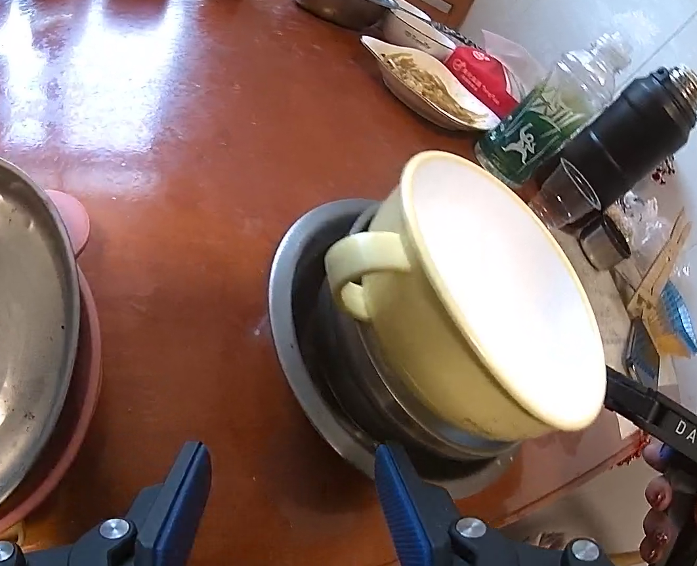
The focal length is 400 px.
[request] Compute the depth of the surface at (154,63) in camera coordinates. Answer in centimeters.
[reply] Close to 26.3 cm.
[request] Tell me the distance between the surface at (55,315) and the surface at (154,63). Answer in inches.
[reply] 9.9 in or so.
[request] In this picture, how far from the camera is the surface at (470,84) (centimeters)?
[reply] Estimated at 48.4 cm.
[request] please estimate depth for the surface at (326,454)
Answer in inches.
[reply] 6.6 in, roughly.
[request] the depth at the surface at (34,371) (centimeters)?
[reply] I'd say 10.2 cm.
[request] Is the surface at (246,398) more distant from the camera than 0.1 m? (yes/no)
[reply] yes
